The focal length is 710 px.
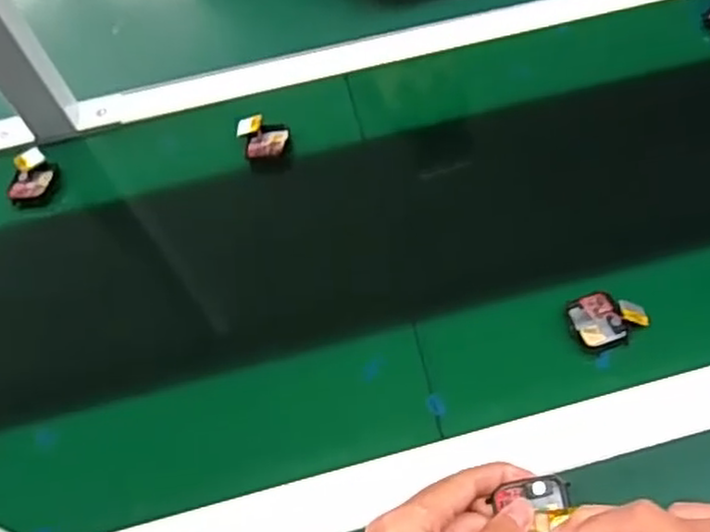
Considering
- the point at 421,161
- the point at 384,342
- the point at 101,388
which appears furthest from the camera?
the point at 421,161

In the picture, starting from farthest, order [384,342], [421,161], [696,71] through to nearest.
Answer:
[421,161]
[696,71]
[384,342]

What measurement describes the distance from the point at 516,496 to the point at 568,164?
835 mm

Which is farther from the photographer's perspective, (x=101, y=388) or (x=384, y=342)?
(x=101, y=388)

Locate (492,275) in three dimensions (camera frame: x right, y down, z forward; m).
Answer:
(0.244, 0.018, 1.207)

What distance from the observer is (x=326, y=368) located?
0.493 metres

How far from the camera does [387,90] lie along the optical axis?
119.3 centimetres

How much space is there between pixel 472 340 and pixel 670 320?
0.464 ft

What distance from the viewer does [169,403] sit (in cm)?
47.6

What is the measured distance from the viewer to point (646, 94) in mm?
1025

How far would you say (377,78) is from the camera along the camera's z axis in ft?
3.906

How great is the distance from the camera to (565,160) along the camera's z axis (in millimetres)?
1124

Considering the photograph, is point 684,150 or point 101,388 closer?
point 101,388

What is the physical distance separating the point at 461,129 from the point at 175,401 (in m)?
0.806

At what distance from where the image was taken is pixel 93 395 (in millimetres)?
809

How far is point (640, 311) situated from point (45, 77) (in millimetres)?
546

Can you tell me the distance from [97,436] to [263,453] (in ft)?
0.353

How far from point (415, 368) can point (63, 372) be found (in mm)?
431

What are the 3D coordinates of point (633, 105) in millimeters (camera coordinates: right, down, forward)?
(429, -243, 1039)

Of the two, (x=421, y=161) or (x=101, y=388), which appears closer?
(x=101, y=388)

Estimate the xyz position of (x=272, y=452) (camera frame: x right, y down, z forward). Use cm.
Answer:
(-5.0, 12.3, 46.8)

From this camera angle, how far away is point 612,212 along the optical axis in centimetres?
111.7

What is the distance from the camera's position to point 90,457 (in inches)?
19.00
